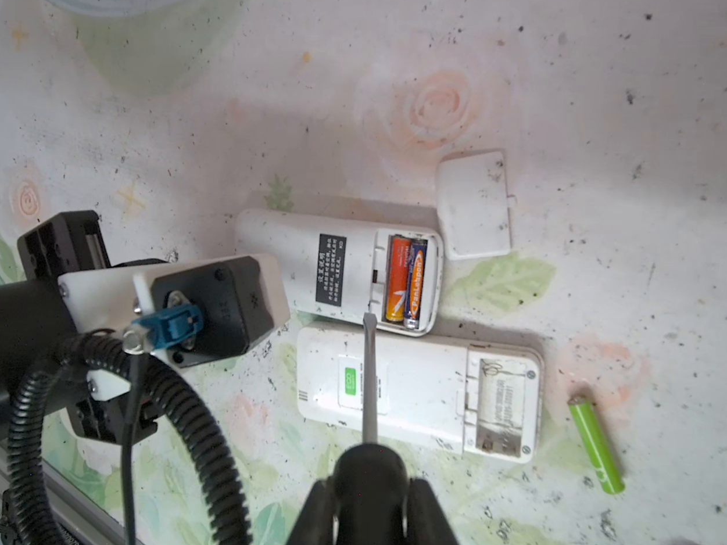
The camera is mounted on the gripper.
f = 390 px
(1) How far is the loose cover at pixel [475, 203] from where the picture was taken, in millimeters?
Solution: 204 millimeters
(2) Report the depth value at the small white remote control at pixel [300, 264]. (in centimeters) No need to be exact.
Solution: 23 centimeters
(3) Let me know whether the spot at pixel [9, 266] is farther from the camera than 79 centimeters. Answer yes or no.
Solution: no
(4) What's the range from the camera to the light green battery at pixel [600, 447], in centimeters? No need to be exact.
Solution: 18 centimeters
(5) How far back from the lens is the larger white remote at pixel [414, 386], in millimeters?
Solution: 209 millimeters
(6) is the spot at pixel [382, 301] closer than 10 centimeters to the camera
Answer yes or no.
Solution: no
